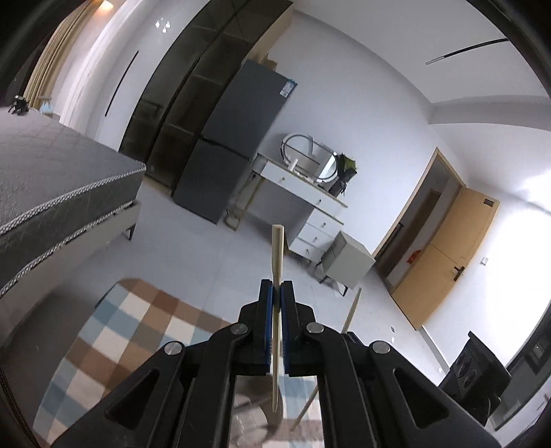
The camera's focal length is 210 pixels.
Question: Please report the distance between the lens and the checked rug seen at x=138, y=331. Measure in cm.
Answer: 34.9 cm, roughly.

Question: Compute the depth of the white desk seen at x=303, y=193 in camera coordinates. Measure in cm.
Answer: It's 177.9 cm away.

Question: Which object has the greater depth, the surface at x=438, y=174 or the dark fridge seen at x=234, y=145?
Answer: Looks like the surface at x=438, y=174.

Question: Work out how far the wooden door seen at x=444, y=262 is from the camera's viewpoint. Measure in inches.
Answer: Estimated at 84.3 in.

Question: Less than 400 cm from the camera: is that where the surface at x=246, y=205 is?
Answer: Yes.

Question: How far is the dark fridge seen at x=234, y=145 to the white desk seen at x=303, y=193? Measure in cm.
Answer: Somewhere around 70.1 cm.

